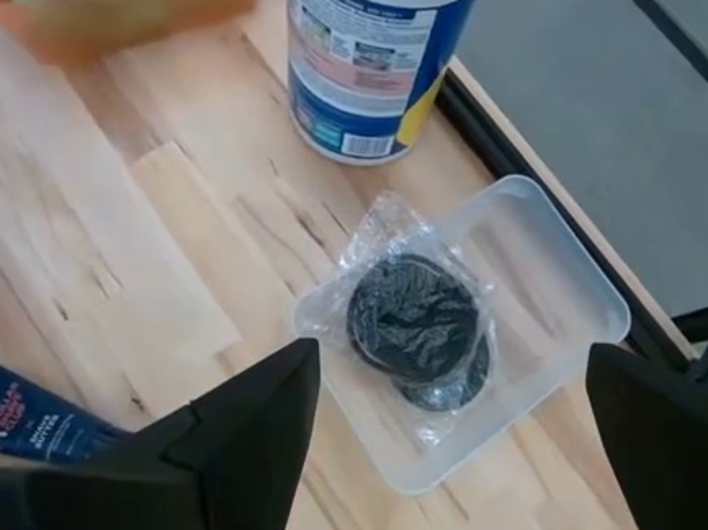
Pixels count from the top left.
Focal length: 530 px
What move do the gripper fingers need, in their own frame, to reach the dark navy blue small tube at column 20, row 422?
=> left: 22.9 centimeters, down: 12.9 centimeters and forward: 15.4 centimeters
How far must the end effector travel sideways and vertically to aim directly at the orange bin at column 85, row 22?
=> left: 22.7 centimeters and up: 8.9 centimeters
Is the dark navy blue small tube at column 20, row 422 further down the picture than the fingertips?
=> yes
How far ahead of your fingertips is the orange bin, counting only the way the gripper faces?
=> 29.7 centimeters
